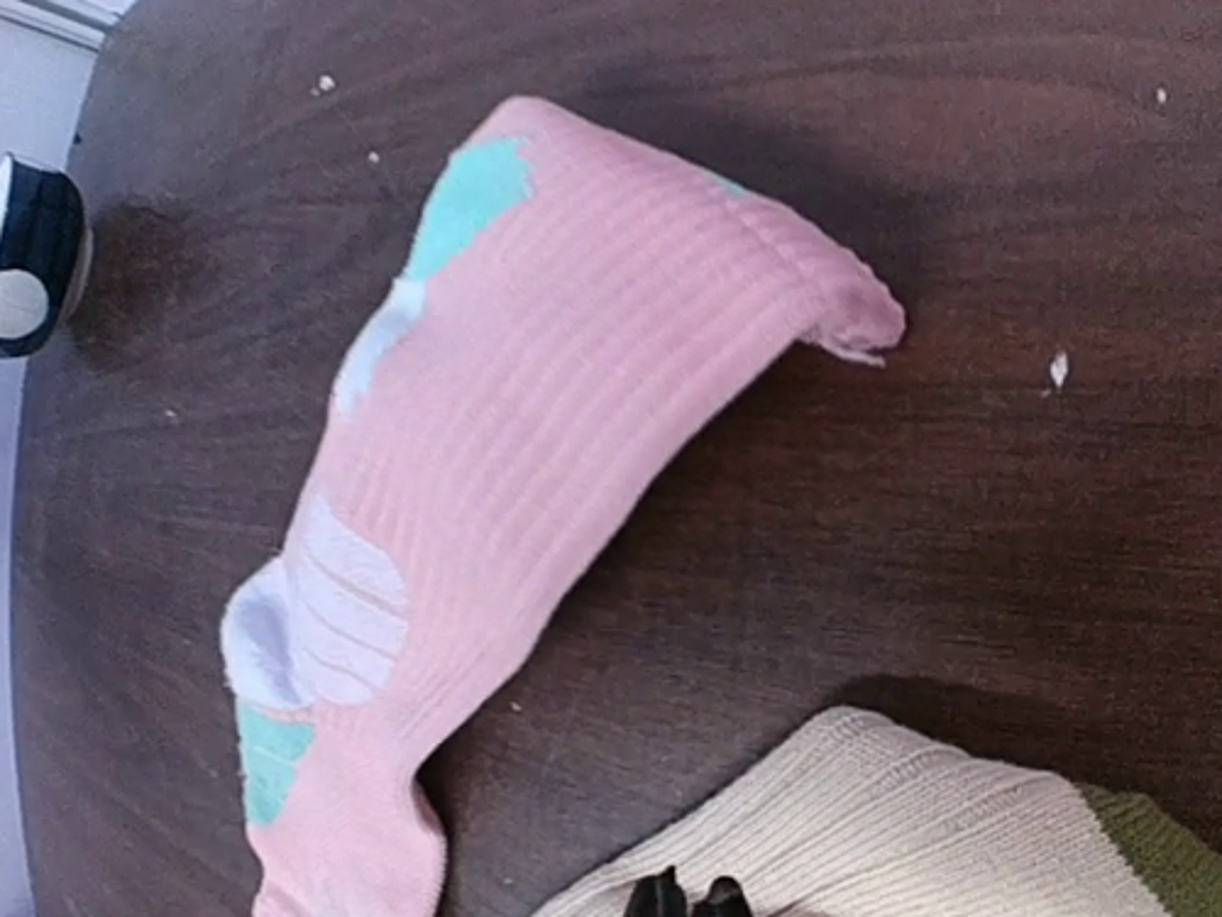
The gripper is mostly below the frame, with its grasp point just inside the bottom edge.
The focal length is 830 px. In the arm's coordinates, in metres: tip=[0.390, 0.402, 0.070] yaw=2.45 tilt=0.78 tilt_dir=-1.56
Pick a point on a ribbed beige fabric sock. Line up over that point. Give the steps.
Ribbed beige fabric sock: pixel (961, 905)
Where the gripper would land: (831, 825)
Offset right in the picture ≈ 0.024 m
Offset up in the picture ≈ -0.011 m
Picture right, in the arm's axes = (cos(yaw), sin(yaw)) = (cos(2.45), sin(2.45)) = (-0.770, 0.638)
Picture up, in the arm's axes = (-sin(yaw), cos(yaw)) = (-0.638, -0.770)
Move = offset right * picture right + offset up * picture up = 0.024 * (-0.770, 0.638) + (-0.011) * (-0.638, -0.770) = (-0.011, 0.024) m
New position = tip + move = (0.390, 0.402) + (-0.011, 0.024) = (0.379, 0.426) m
Distance to move = sqrt((-0.011)^2 + 0.024^2) = 0.026 m
Lined up before moving (within 0.02 m)? 0.026 >= 0.02, so no
